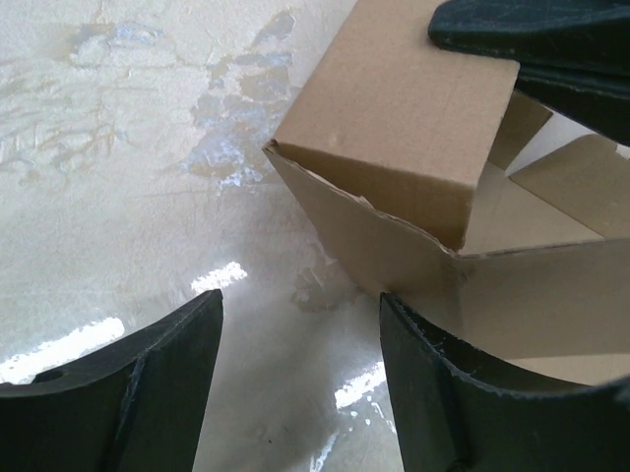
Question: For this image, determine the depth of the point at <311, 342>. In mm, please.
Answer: 179 mm

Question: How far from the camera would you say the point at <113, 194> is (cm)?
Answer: 17.3 cm

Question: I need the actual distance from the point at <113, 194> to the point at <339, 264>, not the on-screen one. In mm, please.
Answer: 110 mm

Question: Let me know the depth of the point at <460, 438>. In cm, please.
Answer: 6.8 cm

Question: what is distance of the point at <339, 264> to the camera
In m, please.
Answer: 0.192 m

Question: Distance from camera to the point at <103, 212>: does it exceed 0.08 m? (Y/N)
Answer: Y

